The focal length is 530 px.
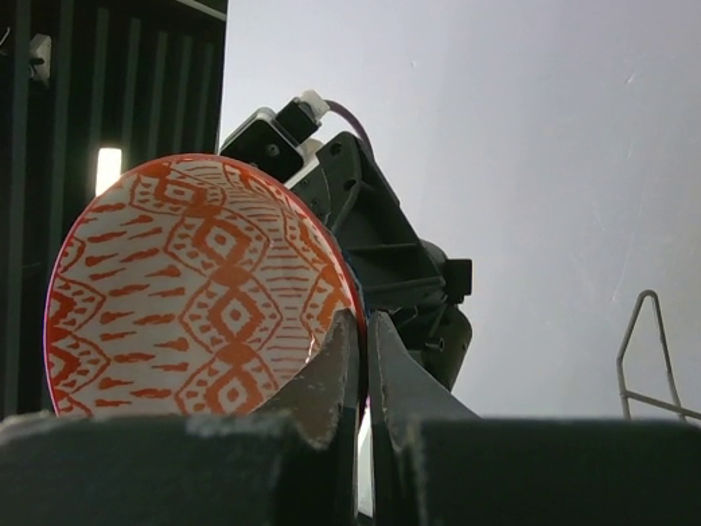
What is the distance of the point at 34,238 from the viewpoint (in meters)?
1.952

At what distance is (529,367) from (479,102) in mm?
418

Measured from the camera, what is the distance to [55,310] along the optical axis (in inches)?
7.05

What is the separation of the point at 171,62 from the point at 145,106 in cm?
23.1

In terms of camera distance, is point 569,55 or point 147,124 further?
point 147,124

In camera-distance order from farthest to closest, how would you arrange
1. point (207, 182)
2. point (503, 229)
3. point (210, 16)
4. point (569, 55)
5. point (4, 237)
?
point (210, 16) → point (4, 237) → point (503, 229) → point (569, 55) → point (207, 182)

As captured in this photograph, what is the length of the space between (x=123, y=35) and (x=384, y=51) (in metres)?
1.613

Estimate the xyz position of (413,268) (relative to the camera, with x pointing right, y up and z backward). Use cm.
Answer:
(3.2, -0.3, -26.1)

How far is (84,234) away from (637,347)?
30.81 inches

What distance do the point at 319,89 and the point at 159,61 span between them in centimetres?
163.7

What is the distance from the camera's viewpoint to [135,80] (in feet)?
6.983

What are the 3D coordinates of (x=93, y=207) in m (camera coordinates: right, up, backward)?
(-0.084, 0.018, -0.173)

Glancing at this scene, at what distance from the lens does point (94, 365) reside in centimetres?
18.4

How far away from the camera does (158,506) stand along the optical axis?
0.031 m

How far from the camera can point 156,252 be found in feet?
0.609

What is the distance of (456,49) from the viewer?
765 mm

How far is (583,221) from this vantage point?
74.8 centimetres

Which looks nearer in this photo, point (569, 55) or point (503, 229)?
point (569, 55)

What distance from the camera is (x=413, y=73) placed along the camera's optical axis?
0.798 metres

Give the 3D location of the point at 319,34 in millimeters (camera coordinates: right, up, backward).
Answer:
(-50, 370, -844)

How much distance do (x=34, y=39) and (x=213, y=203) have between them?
6.518ft

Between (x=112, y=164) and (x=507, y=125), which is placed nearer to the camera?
(x=507, y=125)

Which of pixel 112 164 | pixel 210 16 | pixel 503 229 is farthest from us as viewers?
pixel 210 16
